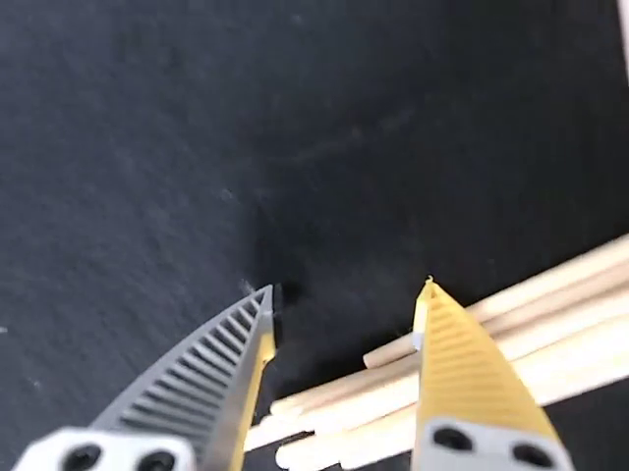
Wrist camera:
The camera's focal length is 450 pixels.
depth reading for the spot at pixel (342, 96) (m) ... 0.103
the spot at pixel (453, 430) depth value (m) ... 0.075
measured depth of the spot at pixel (29, 438) (m) ... 0.147
the spot at pixel (184, 55) camera range (m) ... 0.101
the spot at pixel (333, 281) depth value (m) ... 0.120
sensor-to-spot at pixel (231, 249) distance (m) ... 0.118
